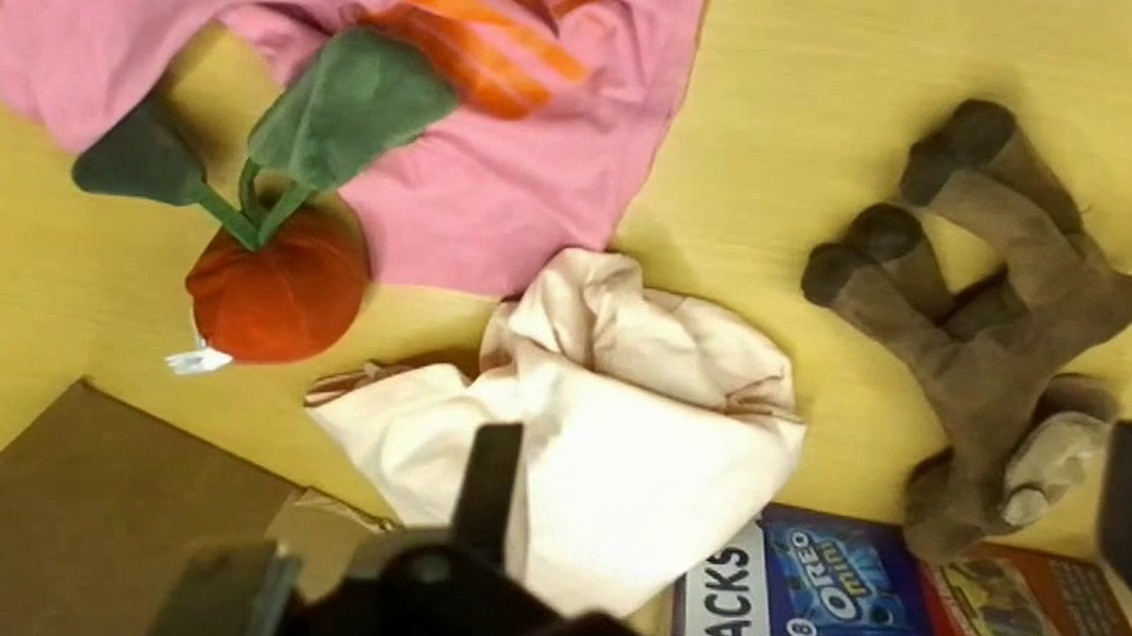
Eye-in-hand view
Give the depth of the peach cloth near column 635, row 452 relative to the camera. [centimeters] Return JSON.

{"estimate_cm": 50.8}

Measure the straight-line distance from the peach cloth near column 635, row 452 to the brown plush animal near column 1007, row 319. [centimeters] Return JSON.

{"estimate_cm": 18.2}

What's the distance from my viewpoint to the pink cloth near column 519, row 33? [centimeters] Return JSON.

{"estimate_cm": 45.9}

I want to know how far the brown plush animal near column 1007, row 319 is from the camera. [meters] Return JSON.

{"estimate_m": 0.477}

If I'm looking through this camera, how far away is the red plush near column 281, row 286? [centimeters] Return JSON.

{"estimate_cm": 48.1}

